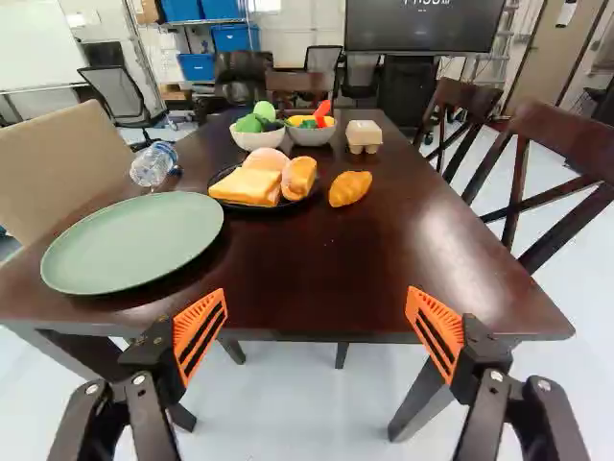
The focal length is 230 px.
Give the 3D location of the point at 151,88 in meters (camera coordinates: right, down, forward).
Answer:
(-2.566, -2.357, 3.512)

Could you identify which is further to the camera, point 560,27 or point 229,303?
point 560,27

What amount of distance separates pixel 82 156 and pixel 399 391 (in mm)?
1262

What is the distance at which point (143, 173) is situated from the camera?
0.489 meters

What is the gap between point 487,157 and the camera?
68.3 centimetres

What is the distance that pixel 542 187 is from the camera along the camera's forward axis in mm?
1952

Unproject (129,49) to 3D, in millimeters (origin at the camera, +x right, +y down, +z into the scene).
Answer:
(-2766, -2824, 3283)

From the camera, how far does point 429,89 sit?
2.797 metres

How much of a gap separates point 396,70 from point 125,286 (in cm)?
343.4

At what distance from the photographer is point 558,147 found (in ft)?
1.576

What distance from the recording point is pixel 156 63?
9.500 feet

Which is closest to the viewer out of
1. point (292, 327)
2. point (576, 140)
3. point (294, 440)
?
point (292, 327)

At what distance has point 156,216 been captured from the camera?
0.410 metres

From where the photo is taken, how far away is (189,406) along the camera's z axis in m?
0.747

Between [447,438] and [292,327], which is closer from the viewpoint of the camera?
[292,327]

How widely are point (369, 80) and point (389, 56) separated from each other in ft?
1.784

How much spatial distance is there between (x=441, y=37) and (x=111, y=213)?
3555 mm

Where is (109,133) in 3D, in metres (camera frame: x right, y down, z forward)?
(-0.697, -0.362, 0.761)

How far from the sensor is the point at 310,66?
270.5cm

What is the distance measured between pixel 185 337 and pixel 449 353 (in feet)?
0.476

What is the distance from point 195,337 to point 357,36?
12.292 ft

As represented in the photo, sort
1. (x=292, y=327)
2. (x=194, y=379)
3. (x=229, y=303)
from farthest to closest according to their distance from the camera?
(x=194, y=379) > (x=229, y=303) > (x=292, y=327)
